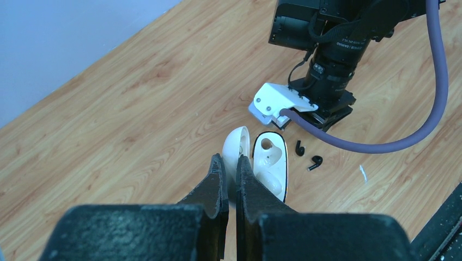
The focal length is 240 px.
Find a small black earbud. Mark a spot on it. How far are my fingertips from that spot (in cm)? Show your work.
Where the fingertips would meet: pixel (233, 160), depth ≈ 14.9 cm
Small black earbud: pixel (316, 159), depth ≈ 41.2 cm
Ahead = object depth - fingertip depth = 41.2 - 14.9 = 26.3 cm
Right of the fingertips ≈ 14.4 cm
Down from the fingertips ≈ 2.9 cm
Total distance = sqrt(ahead^2 + right^2 + down^2) = sqrt(26.3^2 + 14.4^2 + 2.9^2) = 30.1 cm
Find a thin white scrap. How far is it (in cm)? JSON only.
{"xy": [361, 168], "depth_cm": 40.3}
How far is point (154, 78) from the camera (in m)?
0.530
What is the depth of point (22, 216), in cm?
43.9
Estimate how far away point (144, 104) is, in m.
0.506
